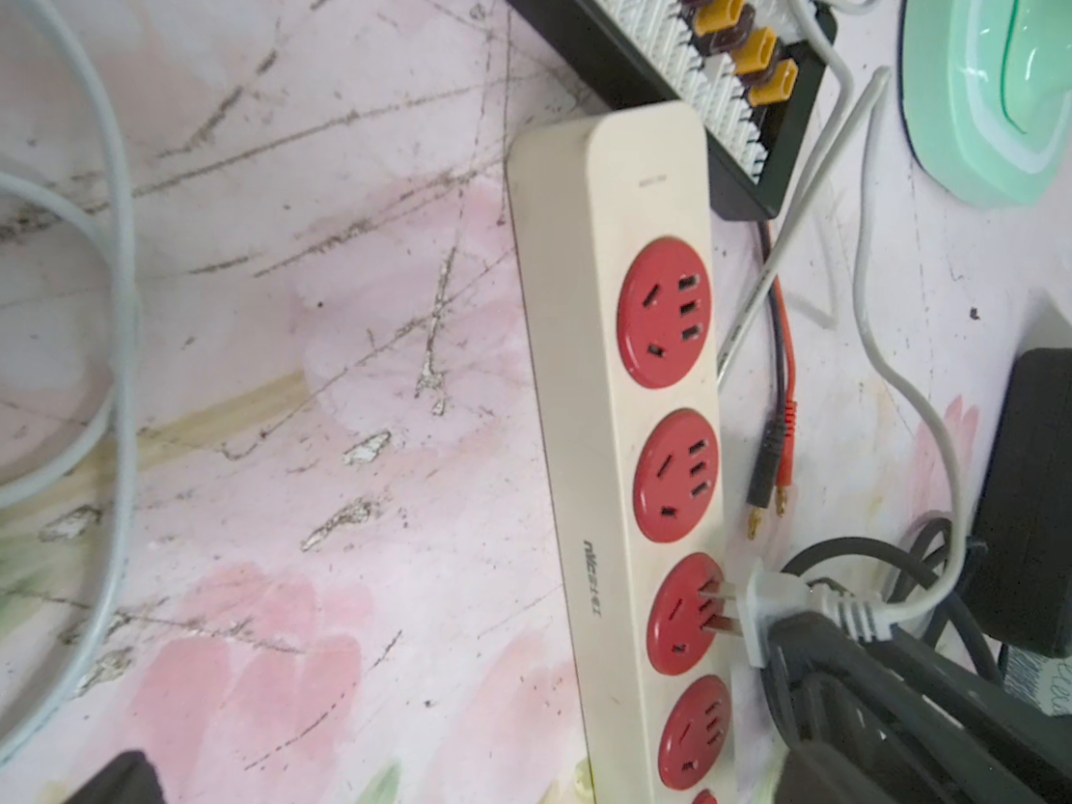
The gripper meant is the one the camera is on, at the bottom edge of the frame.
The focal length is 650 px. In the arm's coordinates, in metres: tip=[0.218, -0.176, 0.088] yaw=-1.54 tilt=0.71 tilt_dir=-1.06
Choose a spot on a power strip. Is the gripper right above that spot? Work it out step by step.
Power strip: at (620, 455)
Spot straight below the gripper: (284, 602)
Offset right in the picture: about 0.083 m
Offset up in the picture: about 0.027 m
Picture right, in the arm's axes = (cos(yaw), sin(yaw)) = (cos(-1.54), sin(-1.54)) = (0.031, -1.000)
Picture up, in the arm's axes = (-sin(yaw), cos(yaw)) = (1.000, 0.031)
Move = offset right * picture right + offset up * picture up = 0.083 * (0.031, -1.000) + 0.027 * (1.000, 0.031) = (0.030, -0.082) m
New position = tip + move = (0.218, -0.176) + (0.030, -0.082) = (0.248, -0.258) m
Length of the move = sqrt(0.030^2 + (-0.082)^2) = 0.087 m
Lined up (within 0.02 m)? 0.087 >= 0.02, so no
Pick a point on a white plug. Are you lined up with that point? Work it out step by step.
White plug: at (778, 603)
Spot straight below the gripper: (284, 602)
Offset right in the picture: about 0.127 m
Offset up in the picture: about -0.016 m
Picture right, in the arm's axes = (cos(yaw), sin(yaw)) = (cos(-1.54), sin(-1.54)) = (0.031, -1.000)
Picture up, in the arm's axes = (-sin(yaw), cos(yaw)) = (1.000, 0.031)
Move = offset right * picture right + offset up * picture up = 0.127 * (0.031, -1.000) + (-0.016) * (1.000, 0.031) = (-0.012, -0.127) m
New position = tip + move = (0.218, -0.176) + (-0.012, -0.127) = (0.206, -0.303) m
Length of the move = sqrt((-0.012)^2 + (-0.127)^2) = 0.128 m
Lined up (within 0.02 m)? 0.128 >= 0.02, so no
